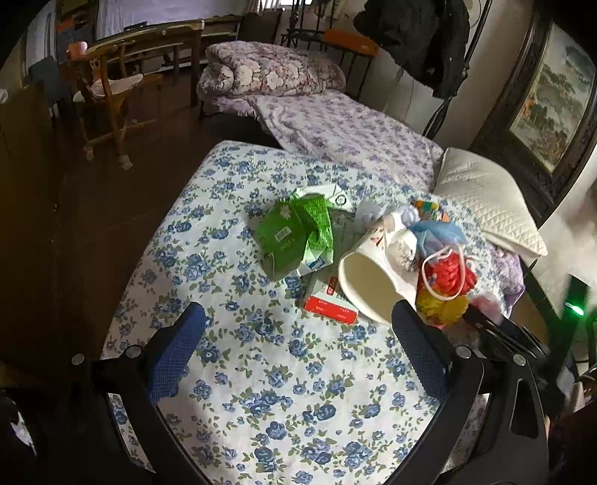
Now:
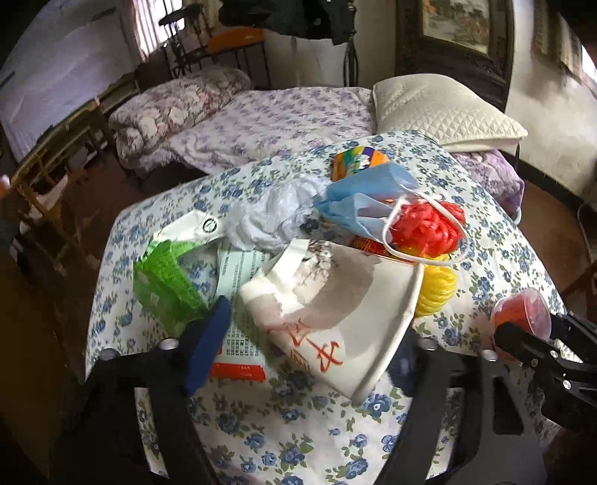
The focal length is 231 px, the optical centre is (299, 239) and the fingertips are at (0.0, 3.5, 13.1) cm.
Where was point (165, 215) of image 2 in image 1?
[277, 169]
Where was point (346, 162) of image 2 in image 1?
[425, 210]
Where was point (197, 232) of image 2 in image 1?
[330, 199]
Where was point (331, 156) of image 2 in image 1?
[412, 198]
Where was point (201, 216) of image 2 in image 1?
[337, 191]
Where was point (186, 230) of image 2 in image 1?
[326, 194]
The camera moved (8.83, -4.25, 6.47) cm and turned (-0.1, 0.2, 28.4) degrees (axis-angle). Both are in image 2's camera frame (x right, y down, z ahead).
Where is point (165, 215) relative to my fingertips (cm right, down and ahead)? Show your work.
In image 1: (277, 169)
Lens distortion: too large to triangulate
Estimated depth ≈ 24.3 cm
Right of the camera ≈ -16.1 cm
Down from the camera ≈ -2.9 cm
Offset = (right, down, depth) - fingertips = (-16.1, -2.9, 24.3) - (0.0, 3.5, 13.1) = (-16.1, -6.4, 11.2) cm
Between the fingers? no
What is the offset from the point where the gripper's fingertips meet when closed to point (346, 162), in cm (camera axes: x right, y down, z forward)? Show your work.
In image 1: (425, 210)
Lens distortion: too large to triangulate
Estimated depth ≈ 22.6 cm
Right of the camera ≈ 4.9 cm
Down from the camera ≈ -7.9 cm
Offset = (right, down, depth) - fingertips = (4.9, -7.9, 22.6) - (0.0, 3.5, 13.1) = (4.9, -11.4, 9.5) cm
Between the fingers? no
